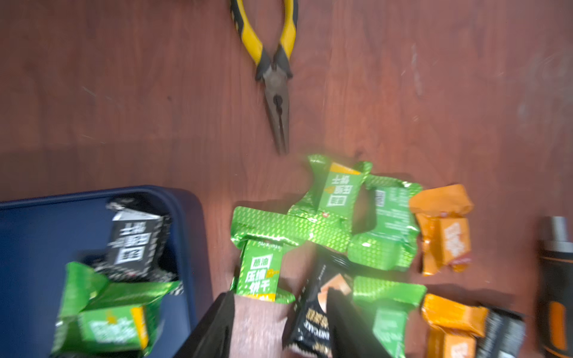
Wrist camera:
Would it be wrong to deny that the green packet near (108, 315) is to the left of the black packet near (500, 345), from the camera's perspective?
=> yes
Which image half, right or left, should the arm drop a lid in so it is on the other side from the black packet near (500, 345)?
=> left
